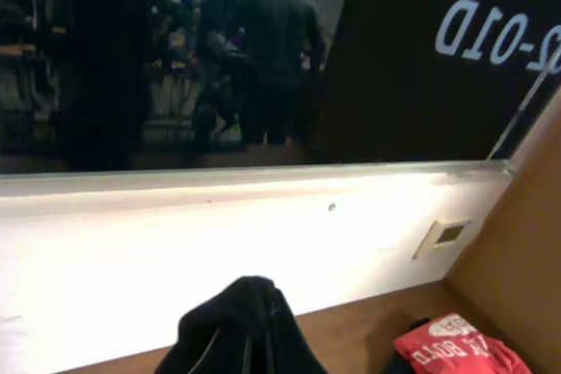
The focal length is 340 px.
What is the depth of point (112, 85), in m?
0.44
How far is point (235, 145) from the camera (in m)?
0.56
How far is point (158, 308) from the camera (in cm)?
60.4
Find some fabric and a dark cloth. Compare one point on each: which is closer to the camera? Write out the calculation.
Fabric: pixel (445, 348), depth ≈ 66.7 cm
Dark cloth: pixel (239, 331), depth ≈ 6.9 cm
Comparison: 6.9 < 66.7
Closer to the camera: dark cloth
